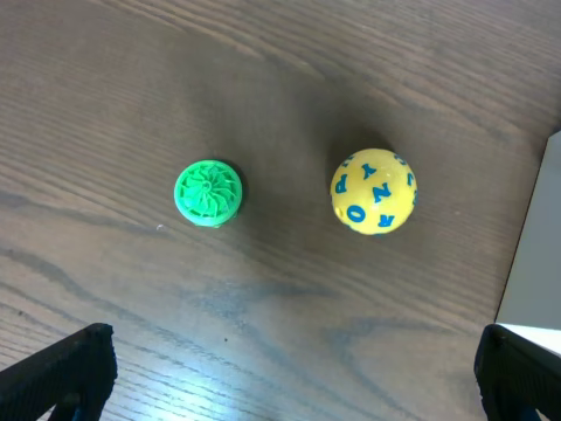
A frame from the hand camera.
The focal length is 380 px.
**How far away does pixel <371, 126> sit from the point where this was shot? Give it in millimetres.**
About 341 mm

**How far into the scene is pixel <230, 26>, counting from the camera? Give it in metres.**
About 0.355 m

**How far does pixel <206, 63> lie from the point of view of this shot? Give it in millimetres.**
About 345 mm

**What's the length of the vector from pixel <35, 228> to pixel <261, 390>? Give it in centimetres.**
About 21.8 cm

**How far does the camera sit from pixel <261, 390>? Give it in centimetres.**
About 28.9 cm

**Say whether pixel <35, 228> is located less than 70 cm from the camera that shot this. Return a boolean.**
True

